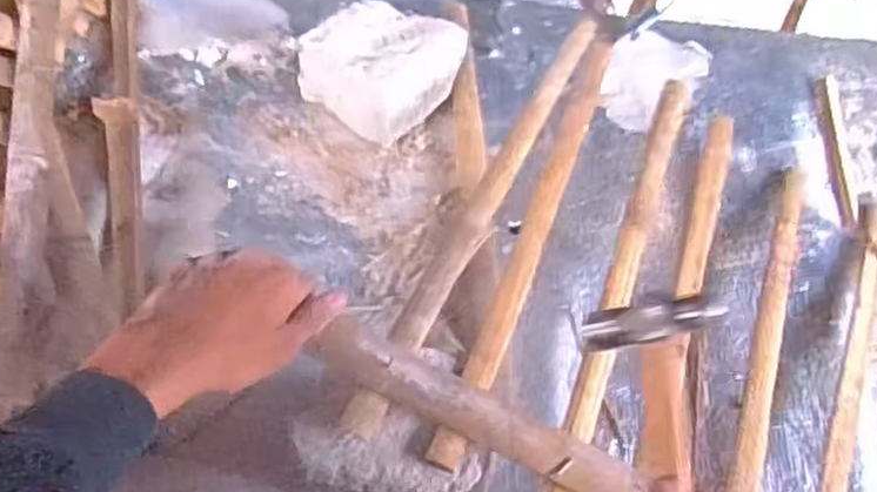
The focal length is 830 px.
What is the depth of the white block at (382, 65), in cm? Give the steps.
Edges: (296, 51), (468, 51)
Actual span ≈ 16.8 cm
Span in the image = 468 − 296 = 172 px
Depth = focal length × actual span ÷ span in the image = 830 × 16.8 ÷ 172 = 81.1 cm
